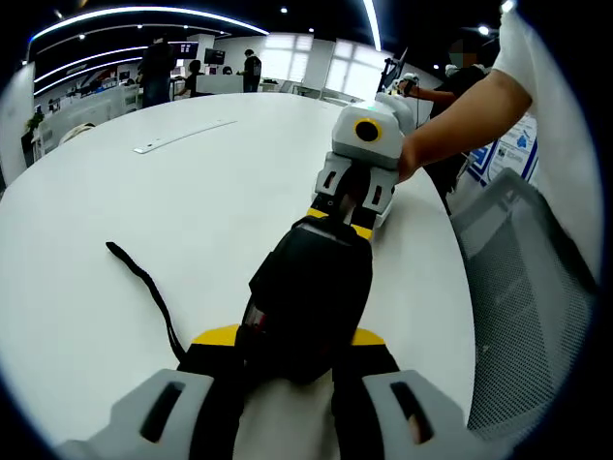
(1) The surface at (211, 128) closer than the case located at (308, 293)?
Solution: No.
(2) How far away does the surface at (305, 410) sit from the point where this was shot? No need to be exact.
Solution: Approx. 9 centimetres.
(3) whats closer to the camera the surface at (315, 159) or the surface at (170, 215)
Solution: The surface at (170, 215).
(4) Depth-wise, the surface at (319, 241) or the surface at (157, 250): which comes first?
Solution: The surface at (319, 241).
(5) So how far is the surface at (170, 215) from the case located at (308, 293)? No need to be exact.
Solution: Approx. 18 centimetres.
(6) distance from camera to the surface at (313, 88)? No need to be exact.
Solution: Approx. 481 centimetres.
